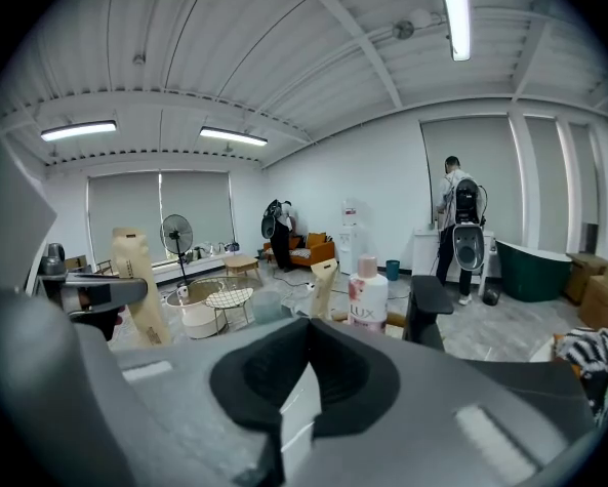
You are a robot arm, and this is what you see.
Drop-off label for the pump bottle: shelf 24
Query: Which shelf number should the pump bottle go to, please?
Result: The pump bottle should go to shelf 24.
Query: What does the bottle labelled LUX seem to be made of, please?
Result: It looks like plastic.
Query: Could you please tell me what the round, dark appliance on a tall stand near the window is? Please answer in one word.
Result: Fan
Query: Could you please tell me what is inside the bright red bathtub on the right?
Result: The bathtub is dark green, not red.
Query: So is the spot at pixel 392,275 further from the camera than 4 m, would you say?
Result: no
Query: Tell me which of the spot at pixel 355,141 and the spot seen at 430,307 is more distant from the lens.
Result: spot at pixel 355,141
